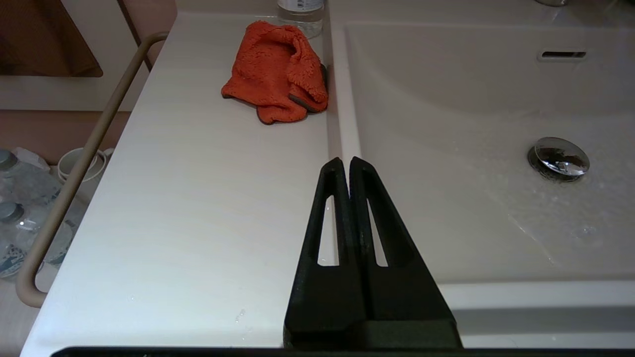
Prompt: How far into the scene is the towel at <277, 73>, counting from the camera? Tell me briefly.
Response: About 0.35 m from the camera.

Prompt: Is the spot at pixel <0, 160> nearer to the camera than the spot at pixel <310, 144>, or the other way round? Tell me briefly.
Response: The spot at pixel <310, 144>, I think.

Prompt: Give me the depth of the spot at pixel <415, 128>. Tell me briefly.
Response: Maybe 0.43 m.

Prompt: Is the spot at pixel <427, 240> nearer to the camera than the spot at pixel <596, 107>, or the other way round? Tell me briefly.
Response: The spot at pixel <427, 240>, I think.

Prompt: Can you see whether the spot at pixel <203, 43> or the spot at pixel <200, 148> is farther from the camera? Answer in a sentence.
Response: It's the spot at pixel <203, 43>.

